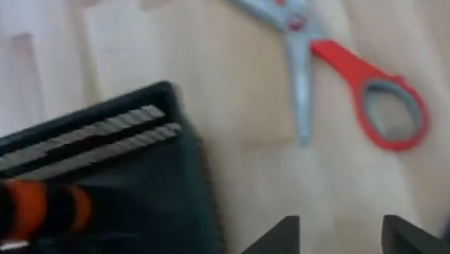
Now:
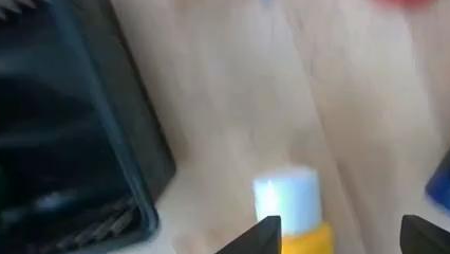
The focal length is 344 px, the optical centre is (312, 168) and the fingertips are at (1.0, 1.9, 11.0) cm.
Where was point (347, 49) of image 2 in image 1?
[357, 177]
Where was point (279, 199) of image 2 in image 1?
out of view
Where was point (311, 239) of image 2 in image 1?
out of view
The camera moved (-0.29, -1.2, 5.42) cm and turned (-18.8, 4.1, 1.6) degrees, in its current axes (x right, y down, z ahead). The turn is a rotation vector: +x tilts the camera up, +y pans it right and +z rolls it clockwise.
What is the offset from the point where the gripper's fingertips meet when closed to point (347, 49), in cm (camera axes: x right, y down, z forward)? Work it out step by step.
Same point in image 1: (357, 177)
Lens distortion: small
With the camera's turn undone = (357, 177) rotated by (18.8, -4.1, -1.6) degrees = (332, 60)
Parallax in x = 332 - 347 = -15 px
Pixels from centre = 332 - 312 = 20 px
Depth = (focal length * move right - pixels from centre * move ahead) / parallax = (344 * (-0.29) - 20 * 5.42) / (-15) = (-99.76 - 108.4) / (-15) = -208.16 / (-15) = 13.9 cm
Right of the camera = (x - centre x) * depth / focal length = (347 - 312) * 13.9 / 344 = 1.4 cm
Down from the camera = (y - centre y) * depth / focal length = (49 - 168) * 13.9 / 344 = -4.8 cm
Offset = (right, down, depth) - fingertips = (1.4, -4.8, 13.9) - (1.0, 1.9, 11.0) = (0.4, -6.7, 2.9) cm
If I closed now, would that point be between the fingertips? no
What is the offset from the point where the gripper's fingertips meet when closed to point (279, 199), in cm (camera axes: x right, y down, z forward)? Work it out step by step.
Same point in image 1: out of view, so can't triangulate
Depth ~ 12.6 cm
Right of the camera = (x - centre x) * depth / focal length = (279 - 312) * 12.6 / 344 = -1.2 cm
Down from the camera = (y - centre y) * depth / focal length = (199 - 168) * 12.6 / 344 = 1.1 cm
Offset = (right, down, depth) - fingertips = (-1.2, 1.1, 12.6) - (1.0, 1.9, 11.0) = (-2.2, -0.8, 1.6) cm
If I closed now, would that point be between the fingertips? no
